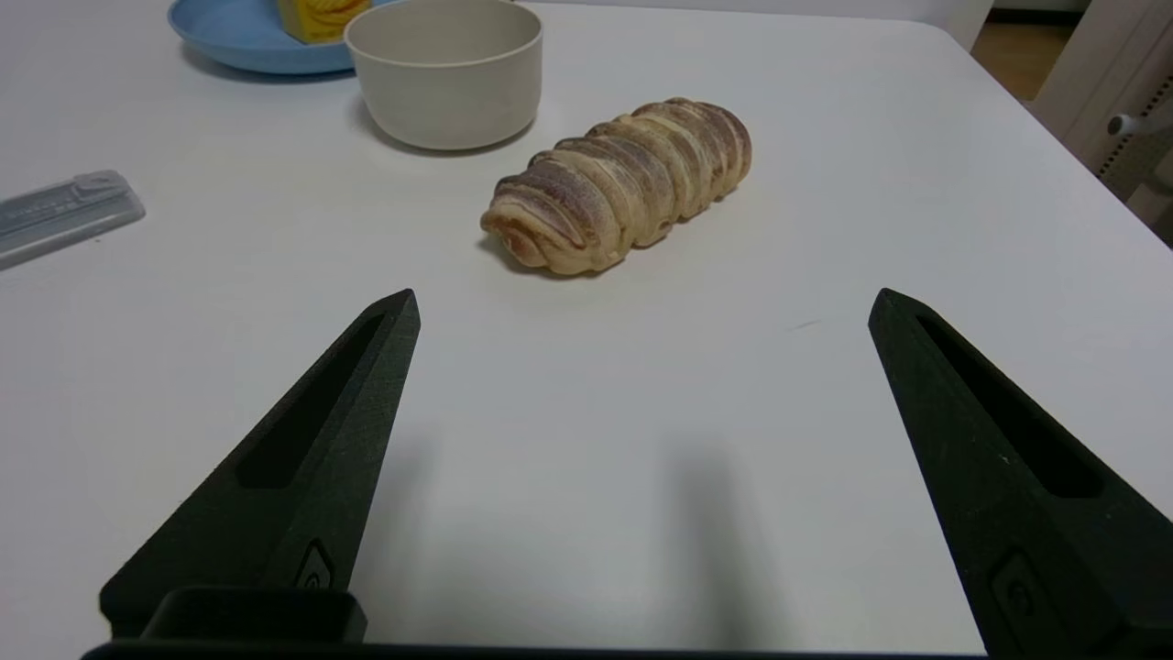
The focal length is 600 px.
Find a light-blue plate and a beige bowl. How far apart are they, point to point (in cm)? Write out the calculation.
Light-blue plate: at (246, 30), depth ≈ 47.7 cm
Beige bowl: at (445, 90), depth ≈ 31.5 cm
Offset in the image plane ≈ 23.4 cm
Depth offset = 47.7 − 31.5 = 16.2 cm
Total distance = √(offset in the image plane² + depth offset²) = √(23.4² + 16.2²) = 28.5 cm
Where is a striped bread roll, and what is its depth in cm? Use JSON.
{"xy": [605, 191], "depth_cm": 26.0}
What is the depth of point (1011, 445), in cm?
8.0
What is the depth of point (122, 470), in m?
0.201
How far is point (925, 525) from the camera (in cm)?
19.5
